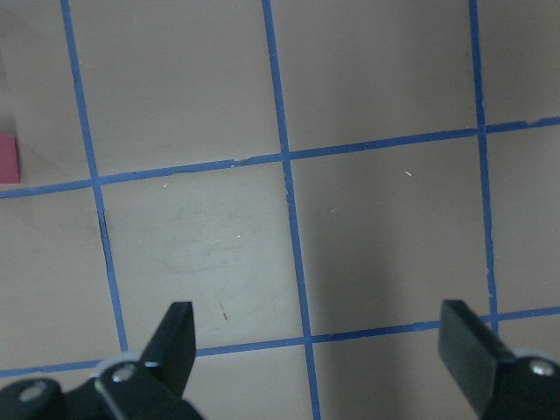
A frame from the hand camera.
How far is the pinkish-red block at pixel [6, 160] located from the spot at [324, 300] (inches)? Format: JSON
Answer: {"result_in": 16.8}
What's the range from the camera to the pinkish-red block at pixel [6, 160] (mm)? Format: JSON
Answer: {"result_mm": 496}
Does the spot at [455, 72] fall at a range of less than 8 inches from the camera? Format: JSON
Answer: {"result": false}
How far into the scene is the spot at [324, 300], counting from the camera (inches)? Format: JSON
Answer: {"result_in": 20.5}
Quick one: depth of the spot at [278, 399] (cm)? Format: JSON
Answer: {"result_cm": 53.8}
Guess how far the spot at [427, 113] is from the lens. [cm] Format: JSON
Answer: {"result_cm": 49.1}
